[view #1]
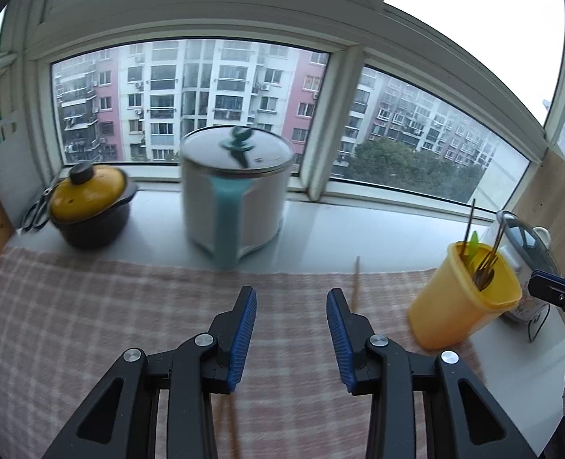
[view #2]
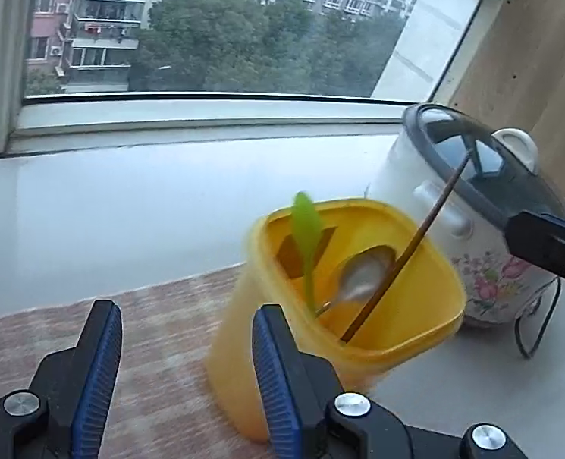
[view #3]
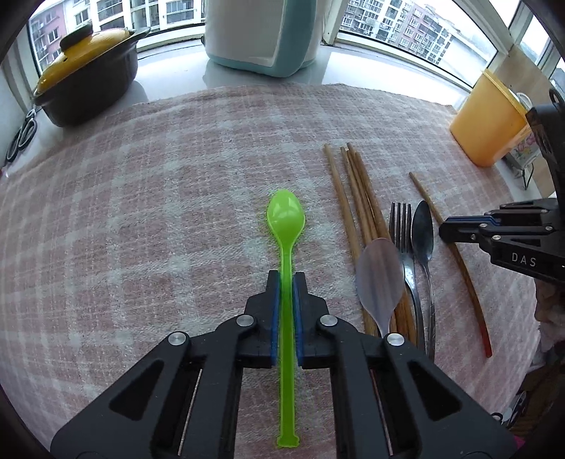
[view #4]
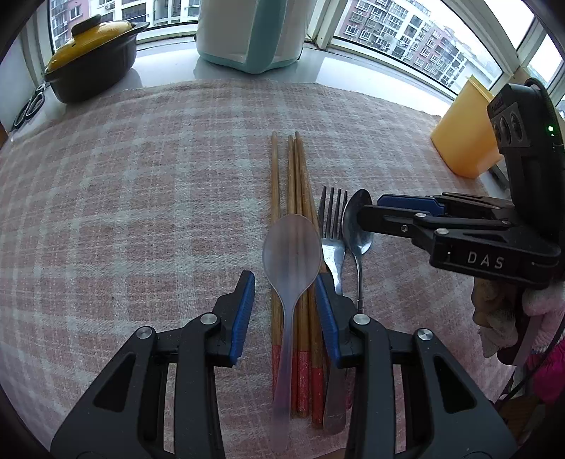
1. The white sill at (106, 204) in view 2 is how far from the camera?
Roughly 16.9 inches.
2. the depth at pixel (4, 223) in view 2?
Roughly 14.1 inches.
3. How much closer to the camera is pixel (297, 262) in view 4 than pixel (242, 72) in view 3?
3.8 inches.
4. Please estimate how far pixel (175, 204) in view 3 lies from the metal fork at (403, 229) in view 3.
Roughly 6.6 inches.
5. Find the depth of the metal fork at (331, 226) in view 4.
Roughly 6.3 inches.
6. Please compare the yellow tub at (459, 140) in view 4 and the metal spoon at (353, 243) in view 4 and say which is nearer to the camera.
The metal spoon.
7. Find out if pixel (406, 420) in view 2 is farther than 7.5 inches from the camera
Yes.
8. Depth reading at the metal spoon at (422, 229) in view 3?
Roughly 5.9 inches.
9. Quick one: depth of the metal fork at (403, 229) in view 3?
Roughly 5.9 inches.
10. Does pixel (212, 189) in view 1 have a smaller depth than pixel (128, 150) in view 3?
No.
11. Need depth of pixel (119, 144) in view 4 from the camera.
Roughly 6.0 inches.
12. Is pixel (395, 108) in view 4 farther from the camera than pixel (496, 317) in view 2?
No.
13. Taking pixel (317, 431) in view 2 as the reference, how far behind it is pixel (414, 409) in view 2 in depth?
Roughly 12.5 inches.
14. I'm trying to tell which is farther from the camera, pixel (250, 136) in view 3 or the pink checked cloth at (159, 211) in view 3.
Pixel (250, 136) in view 3.
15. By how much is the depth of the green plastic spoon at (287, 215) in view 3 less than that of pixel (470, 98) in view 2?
29.6 inches.
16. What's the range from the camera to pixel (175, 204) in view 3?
Roughly 5.4 inches.
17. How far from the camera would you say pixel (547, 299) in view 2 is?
Roughly 25.8 inches.
